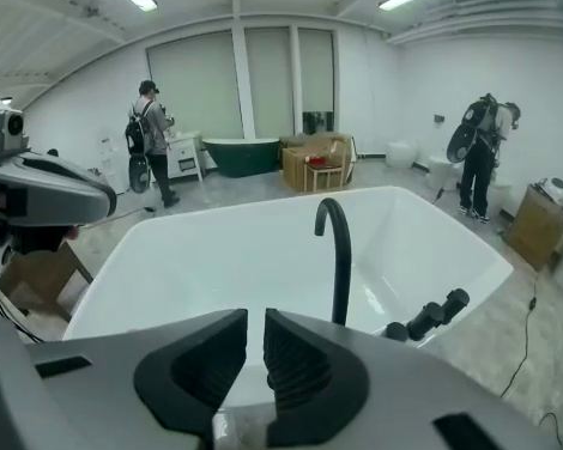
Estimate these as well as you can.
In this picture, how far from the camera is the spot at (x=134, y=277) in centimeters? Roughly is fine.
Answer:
About 61cm.
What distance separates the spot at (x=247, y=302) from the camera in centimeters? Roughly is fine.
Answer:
About 97cm.
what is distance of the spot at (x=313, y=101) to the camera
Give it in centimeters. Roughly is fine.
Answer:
About 334cm.
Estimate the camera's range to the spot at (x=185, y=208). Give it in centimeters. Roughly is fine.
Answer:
About 235cm.
